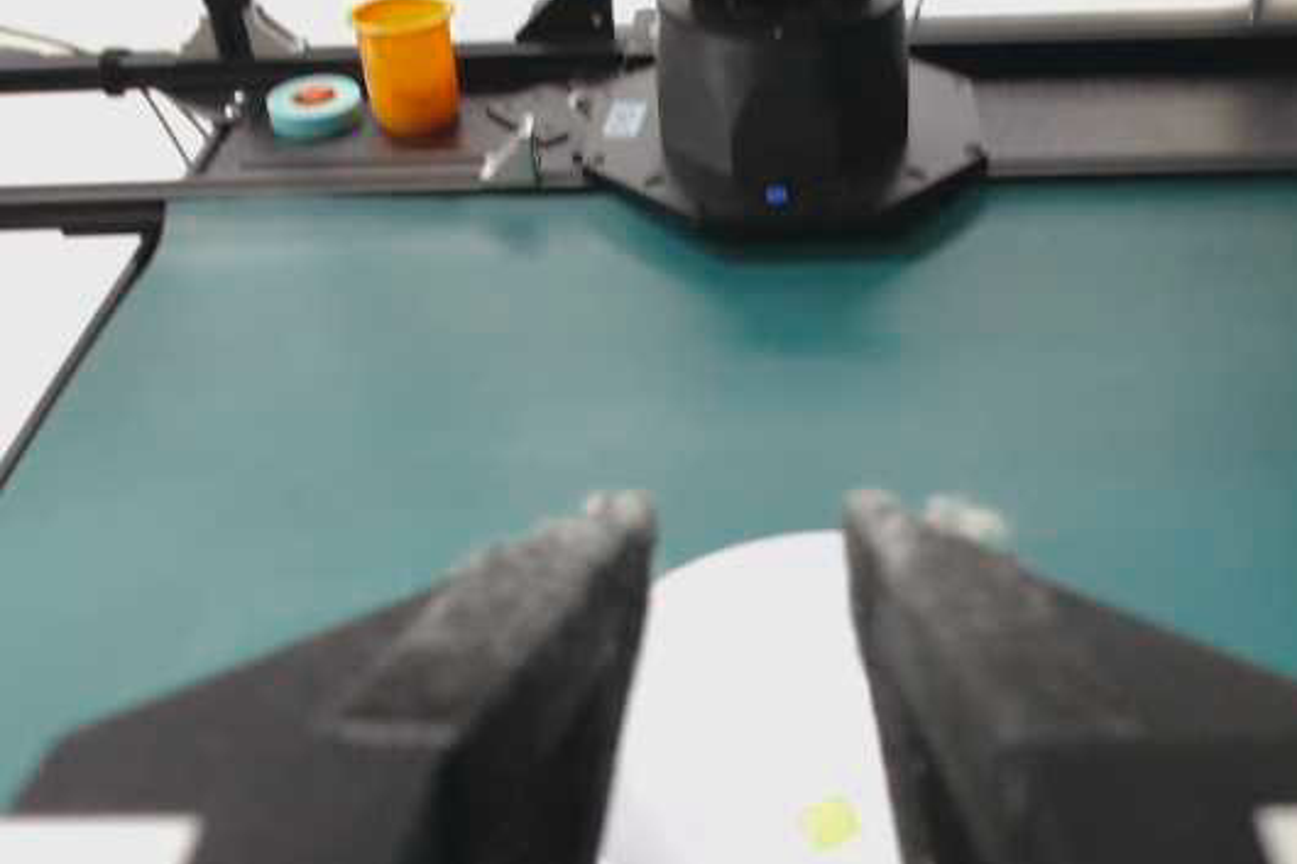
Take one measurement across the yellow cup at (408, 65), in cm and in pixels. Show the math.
Real span ≈ 4.7 cm
Edge pixels: (365, 69), (452, 62)
Span in pixels = sqrt((452 - 365)^2 + (69 - 62)^2) = 87 px
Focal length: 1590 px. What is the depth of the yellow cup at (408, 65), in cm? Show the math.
Distance = focal length * real span / span in pixels = 1590 * 4.7 / 87 = 85.9 cm
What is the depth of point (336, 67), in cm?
93.4
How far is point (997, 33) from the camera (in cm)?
95.0
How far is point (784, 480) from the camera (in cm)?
61.4
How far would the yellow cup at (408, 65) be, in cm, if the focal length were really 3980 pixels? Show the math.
Distance = focal length * real span / span in pixels = 3980 * 4.7 / 87 = 215.0 cm
